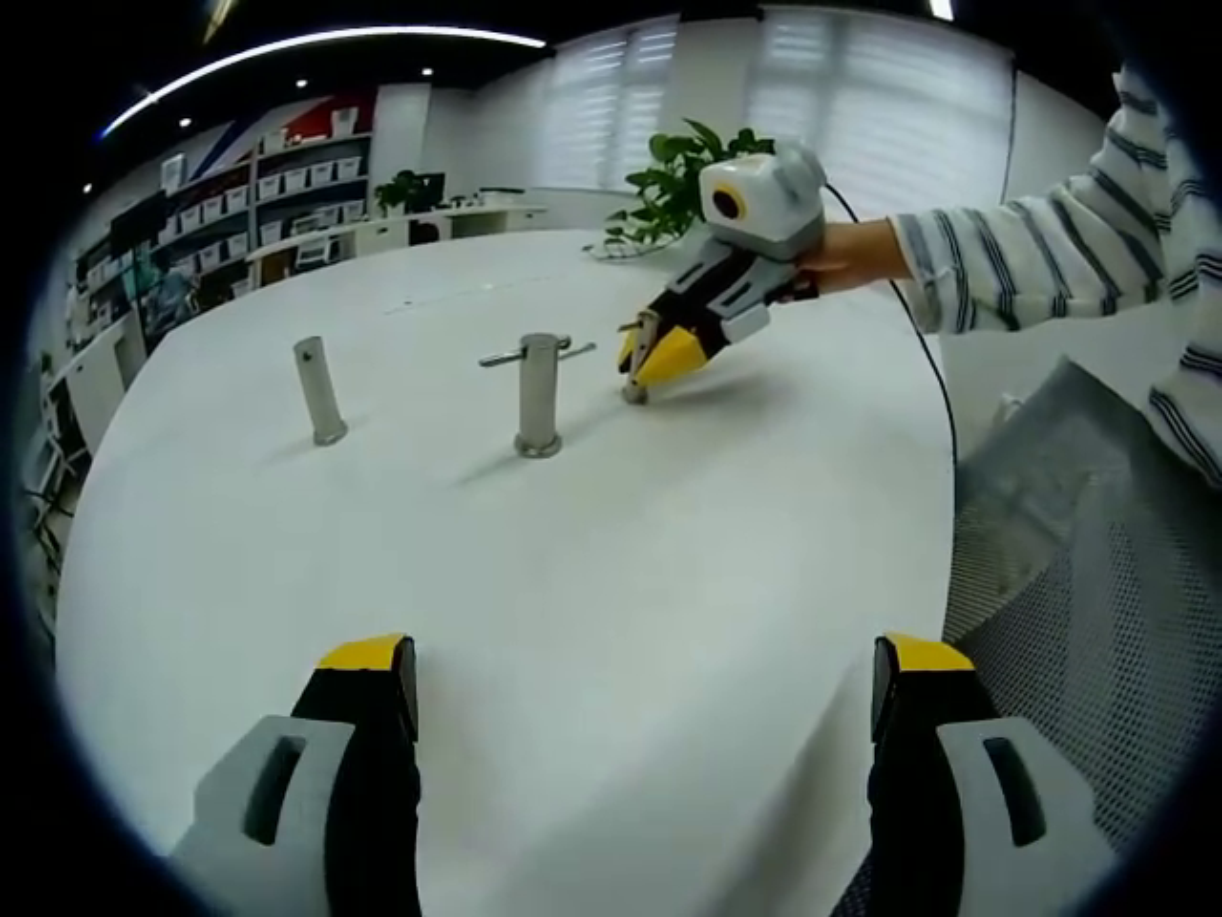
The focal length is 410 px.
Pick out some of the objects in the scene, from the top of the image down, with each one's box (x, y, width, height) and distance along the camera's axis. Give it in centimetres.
1. green potted plant: [605, 118, 170, 132], 74.4 cm
2. green potted plant: [374, 170, 50, 46], 214.5 cm
3. white desk: [246, 204, 300, 84], 288.2 cm
4. metal cylinder: [514, 334, 49, 124], 21.5 cm
5. metal cylinder: [294, 336, 54, 109], 17.6 cm

